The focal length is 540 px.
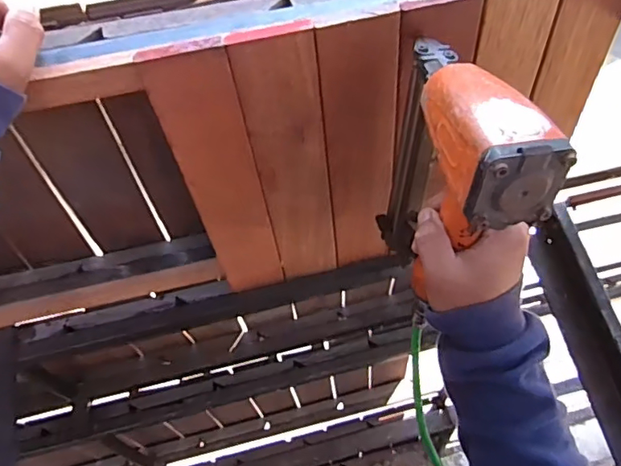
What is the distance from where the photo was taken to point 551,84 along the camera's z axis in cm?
49.1

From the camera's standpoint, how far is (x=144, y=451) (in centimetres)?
106.8

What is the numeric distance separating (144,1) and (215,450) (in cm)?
92.5

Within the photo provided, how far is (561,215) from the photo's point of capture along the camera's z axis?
0.641m

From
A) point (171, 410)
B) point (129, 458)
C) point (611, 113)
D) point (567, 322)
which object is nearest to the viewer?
point (567, 322)

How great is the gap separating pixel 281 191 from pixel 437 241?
0.201 m

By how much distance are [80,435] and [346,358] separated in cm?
42.6

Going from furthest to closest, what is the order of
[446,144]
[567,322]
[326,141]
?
[567,322] > [326,141] > [446,144]

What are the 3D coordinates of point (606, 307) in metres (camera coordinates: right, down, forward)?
(0.331, 0.084, 0.584)

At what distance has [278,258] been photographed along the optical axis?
0.630 m

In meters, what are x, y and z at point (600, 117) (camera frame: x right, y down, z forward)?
(0.439, -0.174, 0.794)

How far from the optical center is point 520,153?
0.282 meters

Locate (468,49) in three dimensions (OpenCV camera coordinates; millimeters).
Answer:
(131, -152, 441)

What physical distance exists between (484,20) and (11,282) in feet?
1.886

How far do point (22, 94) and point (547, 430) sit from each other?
0.442 m

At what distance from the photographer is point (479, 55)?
1.467ft

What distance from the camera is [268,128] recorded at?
464 millimetres

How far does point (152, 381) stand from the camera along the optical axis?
2.749ft

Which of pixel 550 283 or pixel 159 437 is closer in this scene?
pixel 550 283

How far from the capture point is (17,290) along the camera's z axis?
64.0 cm

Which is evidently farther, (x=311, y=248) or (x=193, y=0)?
(x=311, y=248)

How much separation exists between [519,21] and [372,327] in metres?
0.552

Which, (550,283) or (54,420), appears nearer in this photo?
(550,283)
